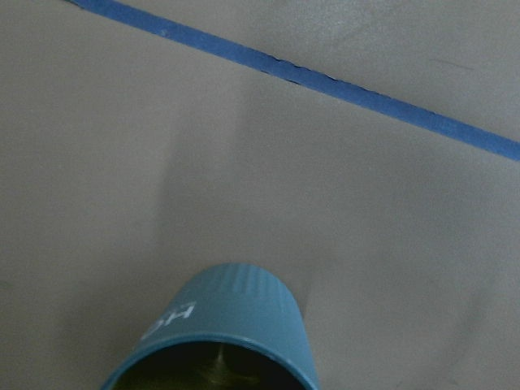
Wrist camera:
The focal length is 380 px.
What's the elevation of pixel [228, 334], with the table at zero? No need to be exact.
Its height is 4 in.

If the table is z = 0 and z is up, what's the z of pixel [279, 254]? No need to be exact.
Its height is 0 in.

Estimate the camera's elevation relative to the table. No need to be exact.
It's 8 in up.

